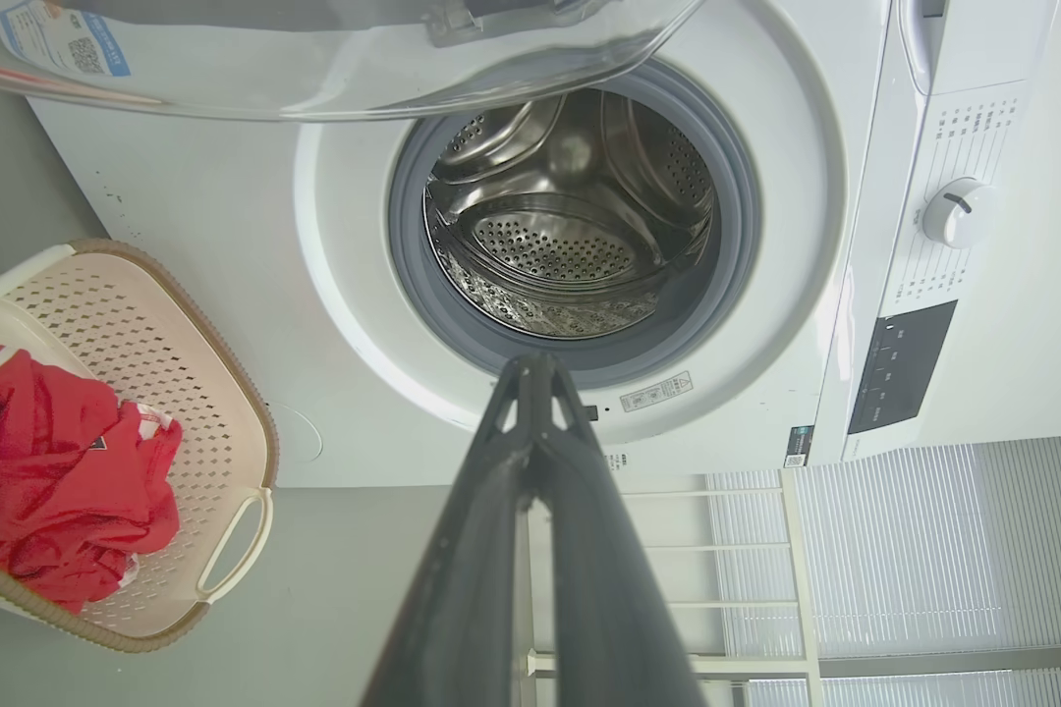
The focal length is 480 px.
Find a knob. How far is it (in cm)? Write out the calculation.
Location: (954, 210)
Opposite edges: (946, 246), (973, 177)
Apparent size = √((973 − 946)² + (246 − 177)²) = 74 px
Physical size ≈ 5.9 cm
Depth = focal length × physical size / apparent size = 480 × 5.9 / 74 = 38.3 cm
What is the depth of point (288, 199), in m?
0.44
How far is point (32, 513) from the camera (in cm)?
34.1
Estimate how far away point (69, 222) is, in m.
0.47
